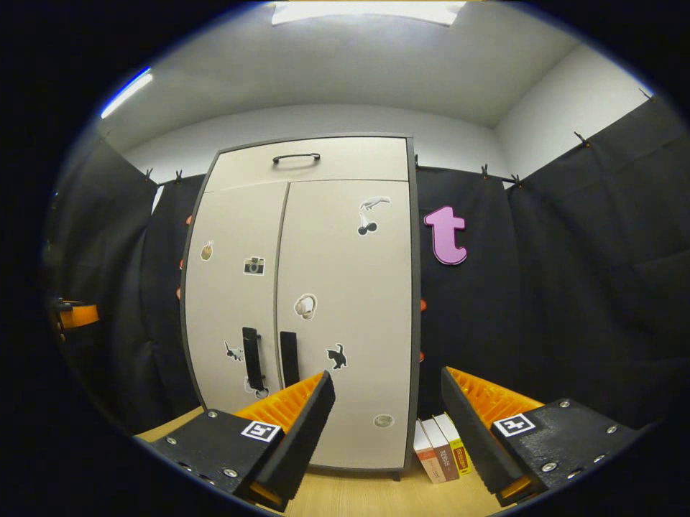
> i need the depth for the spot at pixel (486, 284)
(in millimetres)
About 833 millimetres
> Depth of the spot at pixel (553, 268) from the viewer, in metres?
About 0.686 metres
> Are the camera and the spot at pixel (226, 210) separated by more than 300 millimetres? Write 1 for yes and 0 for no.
1
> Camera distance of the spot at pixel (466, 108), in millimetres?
About 1679 millimetres
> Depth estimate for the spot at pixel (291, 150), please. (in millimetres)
About 522 millimetres
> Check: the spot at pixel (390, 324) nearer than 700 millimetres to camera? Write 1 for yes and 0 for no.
1
